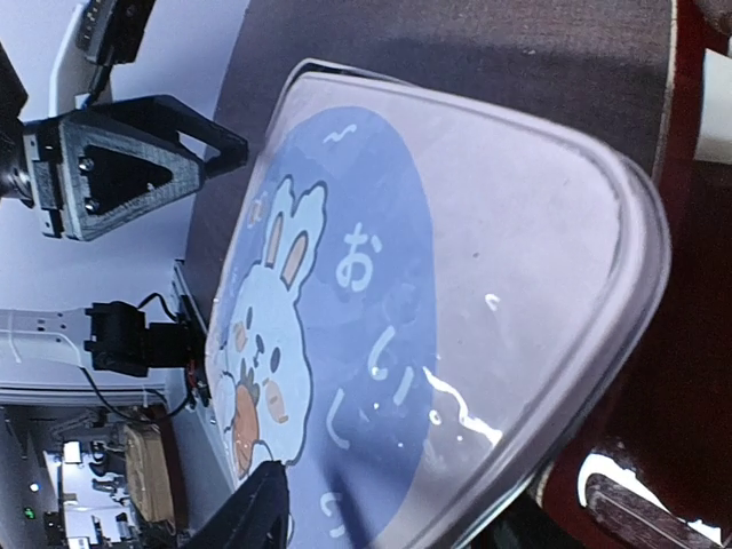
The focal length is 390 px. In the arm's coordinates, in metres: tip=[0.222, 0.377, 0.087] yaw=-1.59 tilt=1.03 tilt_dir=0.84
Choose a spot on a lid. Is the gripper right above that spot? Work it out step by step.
Lid: at (446, 268)
Spot straight below the gripper: (377, 479)
Gap right in the picture ≈ 0.025 m
Gap up in the picture ≈ 0.051 m
Picture right, in the arm's axes = (cos(yaw), sin(yaw)) = (cos(-1.59), sin(-1.59)) = (-0.019, -1.000)
Picture up, in the arm's axes = (-sin(yaw), cos(yaw)) = (1.000, -0.019)
Move = gap right · picture right + gap up · picture up = 0.025 · (-0.019, -1.000) + 0.051 · (1.000, -0.019) = (0.051, -0.026) m
New position = tip + move = (0.222, 0.377) + (0.051, -0.026) = (0.273, 0.351) m
Length of the move = √(0.051² + (-0.026)²) = 0.057 m
Lined up (within 0.02 m)? 0.057 ≥ 0.02, so no
